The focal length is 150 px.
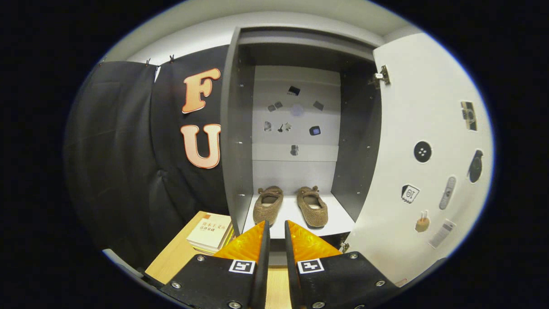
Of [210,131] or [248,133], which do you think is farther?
[210,131]

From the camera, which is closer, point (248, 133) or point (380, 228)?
point (380, 228)

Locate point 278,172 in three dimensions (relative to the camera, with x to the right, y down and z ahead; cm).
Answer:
(1.7, 8.3, 58.1)

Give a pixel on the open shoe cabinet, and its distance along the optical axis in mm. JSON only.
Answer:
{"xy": [235, 127], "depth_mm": 301}

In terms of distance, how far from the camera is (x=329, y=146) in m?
0.561

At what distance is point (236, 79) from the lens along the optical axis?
26.0cm

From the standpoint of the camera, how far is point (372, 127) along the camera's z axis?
0.324 metres

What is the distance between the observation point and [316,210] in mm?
375

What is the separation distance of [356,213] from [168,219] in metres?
1.319

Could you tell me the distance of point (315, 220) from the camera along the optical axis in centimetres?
36.2

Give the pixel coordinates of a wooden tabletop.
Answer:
(174,258)

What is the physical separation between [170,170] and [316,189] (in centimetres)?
96.9

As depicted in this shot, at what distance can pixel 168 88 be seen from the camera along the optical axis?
2.430 feet

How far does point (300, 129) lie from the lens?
21.75 inches

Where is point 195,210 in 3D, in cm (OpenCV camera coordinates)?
(-60.8, 49.0, 95.1)

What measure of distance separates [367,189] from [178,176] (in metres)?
1.090

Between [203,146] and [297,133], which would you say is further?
[203,146]

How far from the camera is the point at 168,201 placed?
90.4 cm

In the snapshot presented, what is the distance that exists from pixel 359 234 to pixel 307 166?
0.355 metres
